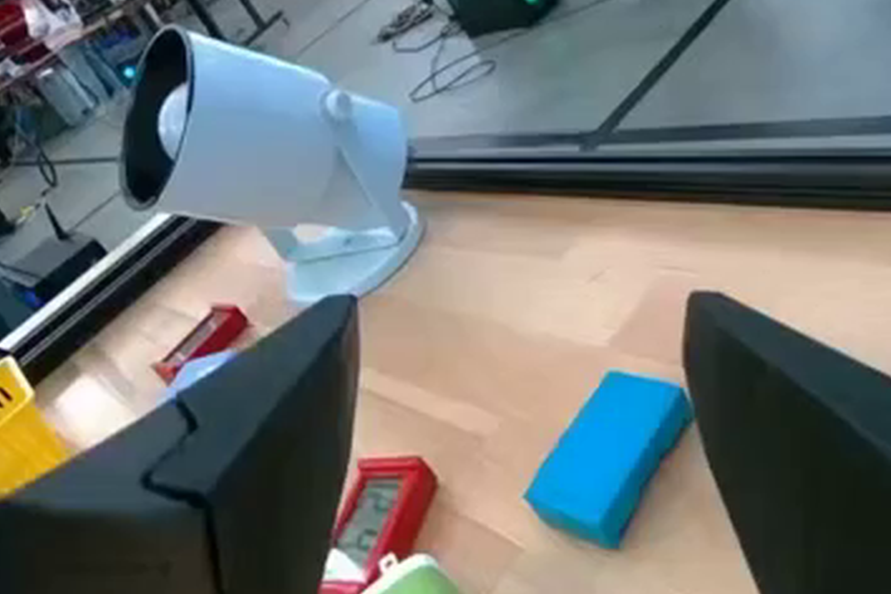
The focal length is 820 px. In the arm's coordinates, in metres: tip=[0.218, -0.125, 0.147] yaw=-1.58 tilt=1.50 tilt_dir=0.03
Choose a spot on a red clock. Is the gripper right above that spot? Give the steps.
Red clock: pixel (376, 524)
Where the gripper would land: below the image
Error right in the image ≈ -0.131 m
Error up in the image ≈ 0.142 m
Image right, in the arm's axes = (cos(yaw), sin(yaw)) = (cos(-1.58), sin(-1.58)) = (-0.009, -1.000)
Image up, in the arm's axes = (-sin(yaw), cos(yaw)) = (1.000, -0.009)
Move = error right * image right + error up * image up = -0.131 * (-0.009, -1.000) + 0.142 * (1.000, -0.009) = (0.143, 0.130) m
Goal = tip + move = (0.218, -0.125) + (0.143, 0.130) = (0.361, 0.005) m
Distance to move = sqrt(0.143^2 + 0.130^2) = 0.193 m
Lined up (within 0.02 m)? 0.193 >= 0.02, so no
